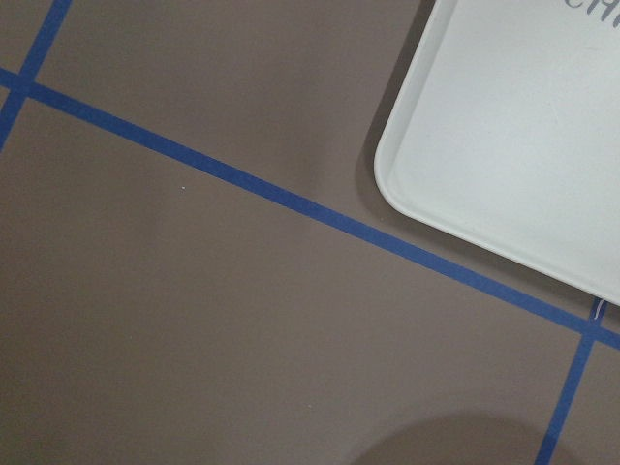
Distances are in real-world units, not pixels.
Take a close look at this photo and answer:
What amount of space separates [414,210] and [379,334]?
0.269 ft

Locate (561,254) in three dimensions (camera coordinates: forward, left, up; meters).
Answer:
(0.300, -0.167, -0.013)

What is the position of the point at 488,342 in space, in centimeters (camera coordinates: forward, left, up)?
(29.5, -11.7, -7.0)

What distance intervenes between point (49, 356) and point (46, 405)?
0.029 metres

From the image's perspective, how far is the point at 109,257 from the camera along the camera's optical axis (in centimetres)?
27.3

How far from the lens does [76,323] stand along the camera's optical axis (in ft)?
0.883

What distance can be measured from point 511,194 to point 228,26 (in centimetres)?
21.3

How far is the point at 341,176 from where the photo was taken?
290mm

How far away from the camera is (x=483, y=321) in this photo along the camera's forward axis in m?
0.296

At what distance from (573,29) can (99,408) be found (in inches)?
15.59

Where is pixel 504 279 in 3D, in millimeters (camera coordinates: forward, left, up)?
(298, -128, -29)

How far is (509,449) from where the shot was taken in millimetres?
293

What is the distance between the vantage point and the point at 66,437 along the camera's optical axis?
0.871 feet

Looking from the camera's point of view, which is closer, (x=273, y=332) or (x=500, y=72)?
(x=273, y=332)

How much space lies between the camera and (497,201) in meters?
0.297

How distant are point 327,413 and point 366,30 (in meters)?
0.247

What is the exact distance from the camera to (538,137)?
303 mm

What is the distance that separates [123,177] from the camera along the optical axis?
276mm

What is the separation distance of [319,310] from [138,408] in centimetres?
12.4
